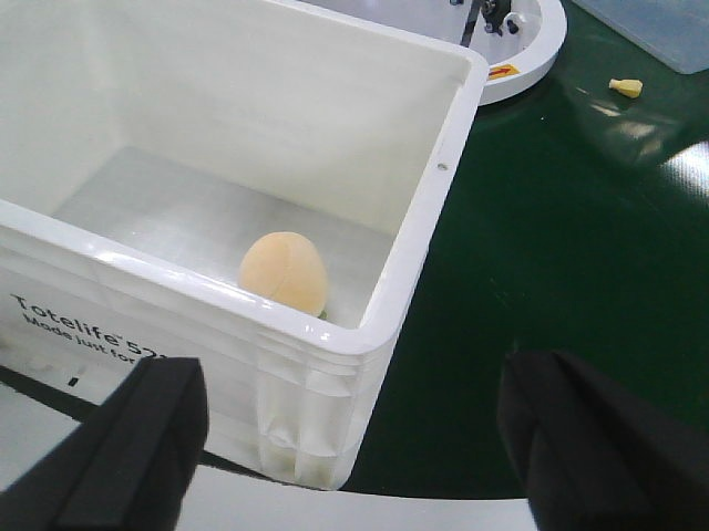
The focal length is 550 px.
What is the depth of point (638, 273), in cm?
54.8
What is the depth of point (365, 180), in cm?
53.6
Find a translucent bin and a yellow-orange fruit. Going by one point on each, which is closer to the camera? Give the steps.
Translucent bin: pixel (654, 22), depth ≈ 91.6 cm
Yellow-orange fruit: pixel (286, 271), depth ≈ 41.1 cm
Compare the depths: 41.1 < 91.6
Answer: yellow-orange fruit
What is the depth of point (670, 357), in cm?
49.2
